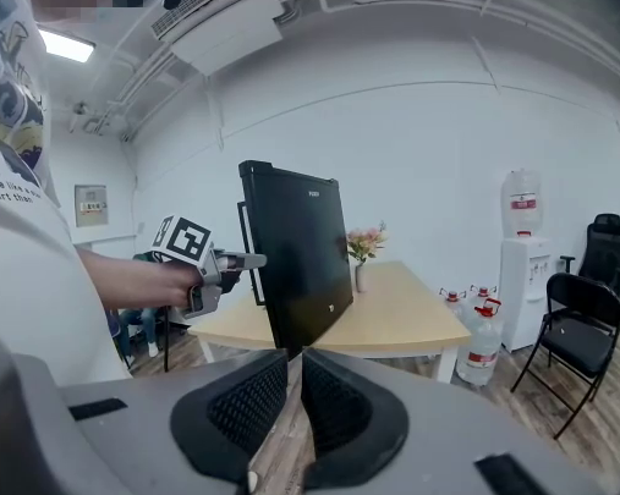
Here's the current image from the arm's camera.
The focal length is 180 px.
How far does the camera sit from point (286,104)? Tell me briefly. Answer: The camera is 1.42 m from point (286,104).
How far does the camera sit from point (445,270)? Tell me briefly. Answer: It's about 1.24 m away.
For this image, is point (383,346) less than 0.2 m away from the camera? Answer: nope
If I'm looking through this camera, how far away is point (426,159)? Tell me briefly. Answer: 1.20 m, roughly.
I want to know how far point (214,297) is from the camera. Tell me briefly. Answer: Approximately 0.28 m.
What's the length of the vector from point (383,346) to point (454,187)? Tell me briefly. Answer: About 1.34 m, straight-line.
Give an estimate of the distance between point (197,109) and point (286,104). Tell me briefly. Answer: It comes to 1.13 m.
